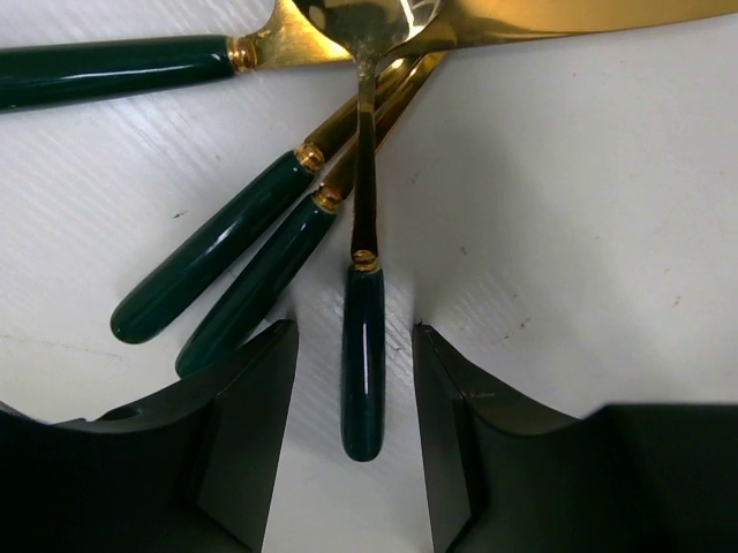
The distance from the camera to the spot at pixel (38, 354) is 6.2 in.
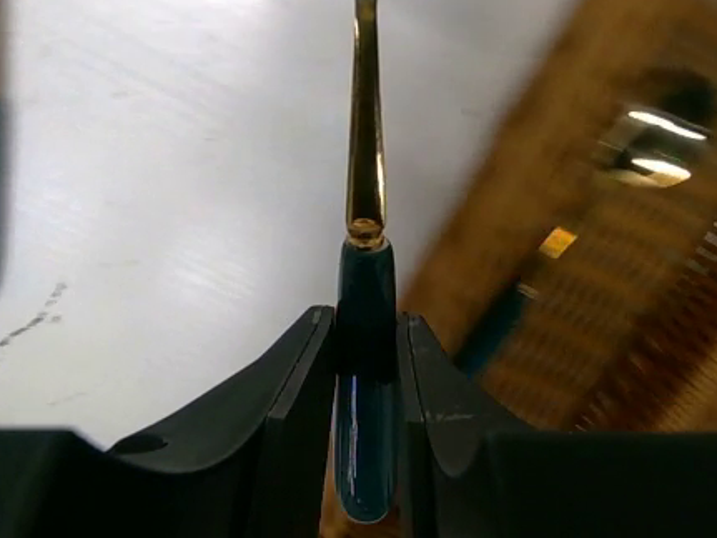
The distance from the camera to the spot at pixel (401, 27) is 9.0 in.
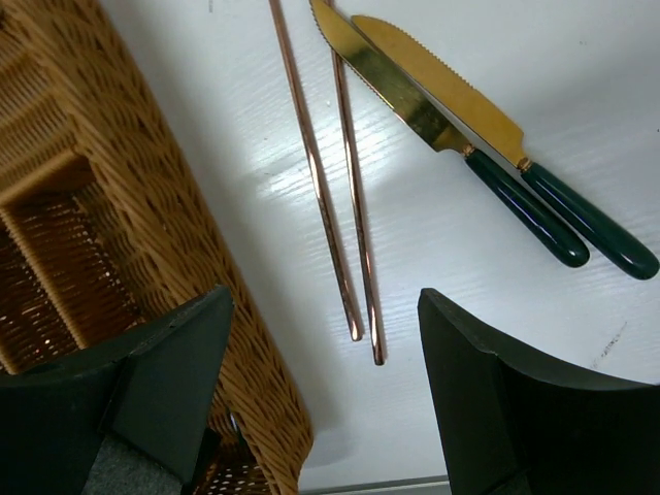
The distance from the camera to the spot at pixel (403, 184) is 9.0 in.
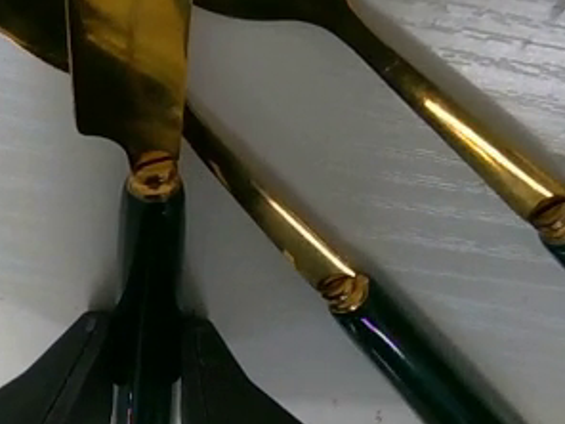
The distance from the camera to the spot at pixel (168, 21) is 3.8 in.
